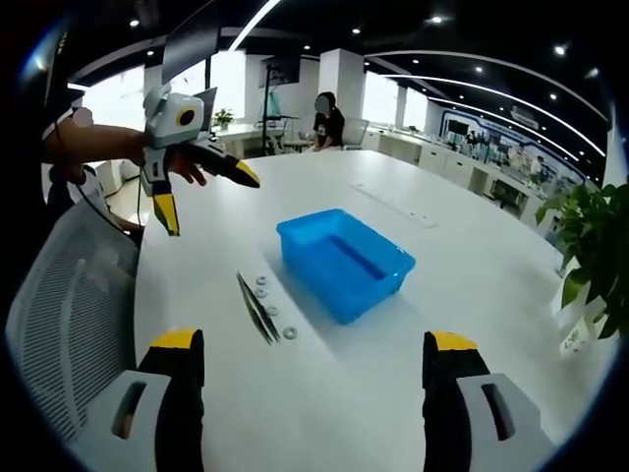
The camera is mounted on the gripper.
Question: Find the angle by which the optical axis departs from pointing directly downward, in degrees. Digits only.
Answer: 56

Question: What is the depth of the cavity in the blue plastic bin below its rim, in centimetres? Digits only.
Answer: 5.2

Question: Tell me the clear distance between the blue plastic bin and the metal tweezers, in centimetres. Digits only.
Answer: 5.9

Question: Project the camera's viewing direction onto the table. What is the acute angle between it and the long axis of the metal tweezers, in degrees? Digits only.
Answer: 33

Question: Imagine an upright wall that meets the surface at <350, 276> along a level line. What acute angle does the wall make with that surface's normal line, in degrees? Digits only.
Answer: 0

